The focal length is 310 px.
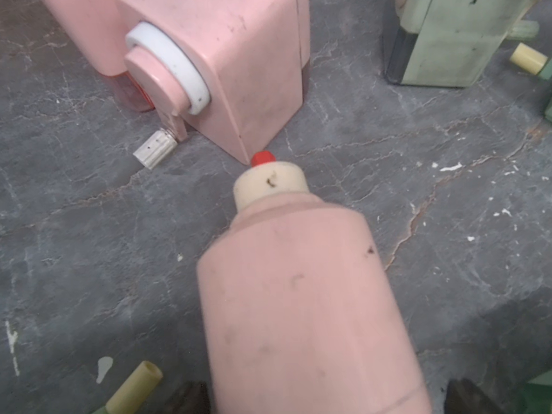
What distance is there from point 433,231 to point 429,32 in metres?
0.10

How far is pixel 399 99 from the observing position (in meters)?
0.19

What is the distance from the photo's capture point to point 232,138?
0.16 meters

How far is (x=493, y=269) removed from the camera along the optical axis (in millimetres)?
150

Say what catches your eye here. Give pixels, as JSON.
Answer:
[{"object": "pink sharpener", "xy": [306, 340]}]

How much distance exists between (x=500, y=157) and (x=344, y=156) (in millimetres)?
95

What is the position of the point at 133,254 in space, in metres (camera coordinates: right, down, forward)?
(-0.072, 0.024, 0.176)

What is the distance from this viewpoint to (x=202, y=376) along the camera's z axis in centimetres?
15.2

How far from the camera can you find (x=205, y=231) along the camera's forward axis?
0.18m

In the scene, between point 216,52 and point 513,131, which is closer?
point 216,52

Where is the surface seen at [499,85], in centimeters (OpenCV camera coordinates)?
(14.9, -7.6, 18.9)

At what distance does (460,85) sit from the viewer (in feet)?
0.61

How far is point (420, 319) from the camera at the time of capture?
14.7 cm

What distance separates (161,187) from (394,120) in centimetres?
14.3

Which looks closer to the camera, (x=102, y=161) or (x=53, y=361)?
(x=53, y=361)

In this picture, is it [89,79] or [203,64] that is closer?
[203,64]

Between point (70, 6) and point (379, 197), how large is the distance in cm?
16.1

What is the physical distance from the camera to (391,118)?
0.621 feet
